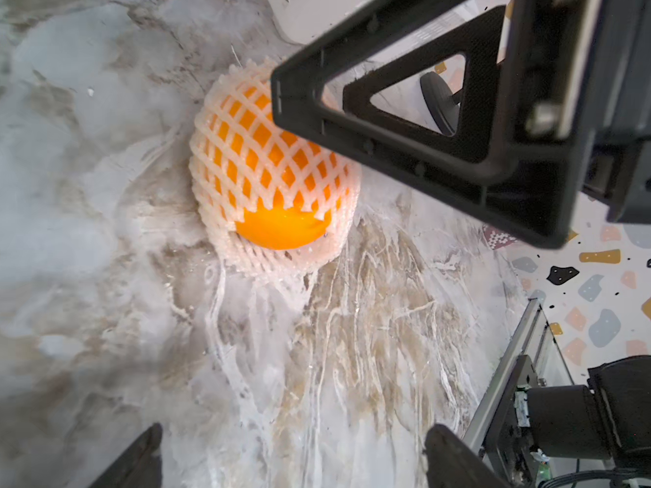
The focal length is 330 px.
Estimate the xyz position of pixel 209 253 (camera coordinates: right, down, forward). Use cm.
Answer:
(-5.6, 0.4, 15.3)

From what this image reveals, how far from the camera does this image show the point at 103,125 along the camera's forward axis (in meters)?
0.135

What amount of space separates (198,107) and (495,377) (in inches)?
14.90

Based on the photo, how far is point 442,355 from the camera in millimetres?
295

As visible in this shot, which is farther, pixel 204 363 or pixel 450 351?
pixel 450 351

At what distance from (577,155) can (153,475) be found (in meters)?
0.119

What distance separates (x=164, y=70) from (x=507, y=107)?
0.539 feet

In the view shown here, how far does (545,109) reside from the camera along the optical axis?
74mm

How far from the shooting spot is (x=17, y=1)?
0.125 m

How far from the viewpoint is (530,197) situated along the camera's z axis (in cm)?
8.4

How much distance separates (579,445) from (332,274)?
0.970 ft

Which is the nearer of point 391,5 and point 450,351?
point 391,5

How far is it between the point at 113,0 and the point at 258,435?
0.210 meters

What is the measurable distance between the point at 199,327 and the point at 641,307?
2.217ft

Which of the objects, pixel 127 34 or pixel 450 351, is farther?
pixel 450 351

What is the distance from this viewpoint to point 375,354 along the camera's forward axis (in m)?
0.225

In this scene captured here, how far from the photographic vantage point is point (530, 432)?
34.6 cm

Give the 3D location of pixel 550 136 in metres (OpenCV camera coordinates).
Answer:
(0.046, -0.021, 0.075)

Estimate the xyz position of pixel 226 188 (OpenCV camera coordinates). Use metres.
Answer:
(-0.040, -0.020, 0.131)

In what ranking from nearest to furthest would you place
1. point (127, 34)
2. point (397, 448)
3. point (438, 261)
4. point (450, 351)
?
point (127, 34), point (397, 448), point (450, 351), point (438, 261)

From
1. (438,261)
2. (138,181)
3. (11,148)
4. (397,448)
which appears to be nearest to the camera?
(11,148)

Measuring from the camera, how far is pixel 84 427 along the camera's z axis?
97 mm

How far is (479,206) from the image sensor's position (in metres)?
0.088
